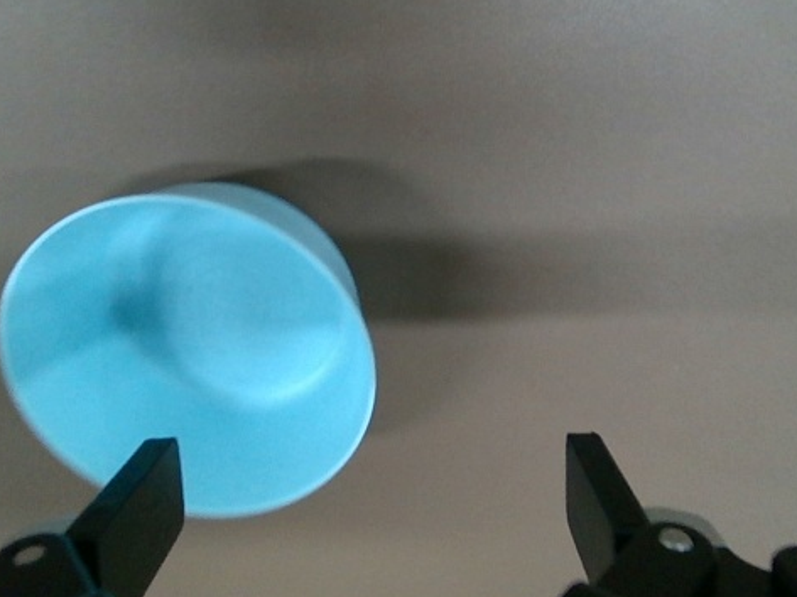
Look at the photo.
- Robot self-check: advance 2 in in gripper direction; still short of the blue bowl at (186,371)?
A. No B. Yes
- B. Yes
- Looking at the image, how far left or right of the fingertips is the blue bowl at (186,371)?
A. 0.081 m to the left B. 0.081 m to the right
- A. 0.081 m to the left
